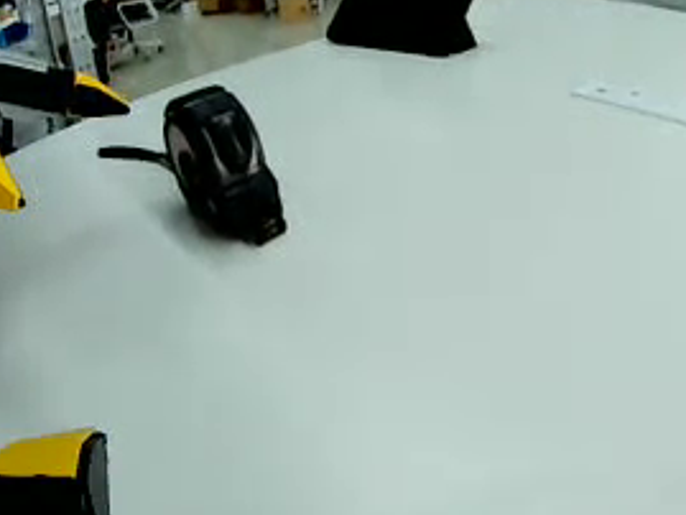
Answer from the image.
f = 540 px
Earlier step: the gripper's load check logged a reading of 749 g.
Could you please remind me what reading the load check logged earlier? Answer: The load check logged a reading of 749 g.
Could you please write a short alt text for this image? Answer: A robot gripper's view of a dark handheld tool with a strap resting on a white tabletop in a workspace.
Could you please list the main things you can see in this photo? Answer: Tape measure, white table, black object, white strip, yellow-and-black gripper parts, office chair, boxes
If I'm looking through this camera, how far away is the surface at (470,330)? Tell me briefly. Answer: 24.9cm or so.
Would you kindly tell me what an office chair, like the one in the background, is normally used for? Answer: It is normally used for sitting on while working at a desk.
What's the depth to the tape measure located at (220,156)? Tell me briefly. Answer: Depth: 33.0cm.
